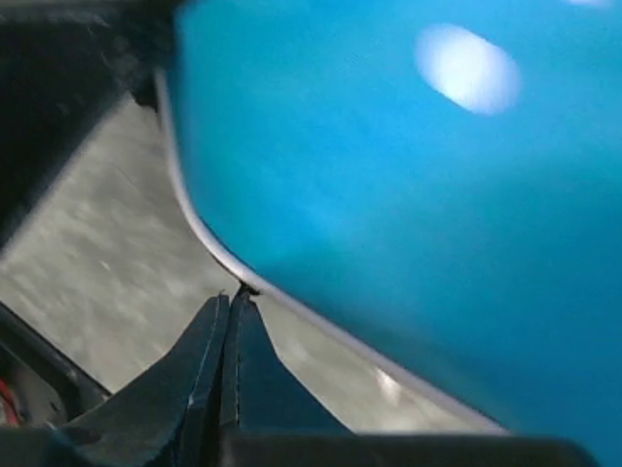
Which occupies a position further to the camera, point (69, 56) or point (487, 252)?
point (69, 56)

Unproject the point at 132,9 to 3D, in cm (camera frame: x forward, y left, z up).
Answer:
(13.8, 3.8, 4.8)

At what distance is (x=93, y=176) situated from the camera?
22.8 cm

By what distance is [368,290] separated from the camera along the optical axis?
135 millimetres

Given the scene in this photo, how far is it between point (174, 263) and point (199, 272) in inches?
0.50

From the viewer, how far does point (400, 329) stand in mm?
135

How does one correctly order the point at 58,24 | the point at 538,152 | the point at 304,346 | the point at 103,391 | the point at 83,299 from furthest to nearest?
the point at 103,391 > the point at 83,299 > the point at 304,346 > the point at 58,24 > the point at 538,152

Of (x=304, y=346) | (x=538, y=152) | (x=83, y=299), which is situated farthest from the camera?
(x=83, y=299)

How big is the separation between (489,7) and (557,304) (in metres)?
0.049

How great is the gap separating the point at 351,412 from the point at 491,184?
0.106 meters

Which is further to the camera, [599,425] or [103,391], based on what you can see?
[103,391]

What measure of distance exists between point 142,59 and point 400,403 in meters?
0.110

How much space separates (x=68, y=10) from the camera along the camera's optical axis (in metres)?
0.131

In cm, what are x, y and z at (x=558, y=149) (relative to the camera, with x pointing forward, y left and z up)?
(10.1, -3.7, 1.2)

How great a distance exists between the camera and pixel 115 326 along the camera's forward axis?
27.0cm

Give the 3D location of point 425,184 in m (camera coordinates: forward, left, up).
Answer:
(0.116, -0.020, 0.008)

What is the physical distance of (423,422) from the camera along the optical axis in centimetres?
17.8

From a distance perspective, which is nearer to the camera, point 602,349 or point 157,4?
point 602,349

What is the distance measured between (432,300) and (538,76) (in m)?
0.047

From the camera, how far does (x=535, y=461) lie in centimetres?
3.4

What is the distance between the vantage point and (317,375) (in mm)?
197

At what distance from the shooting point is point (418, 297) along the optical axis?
12.9cm
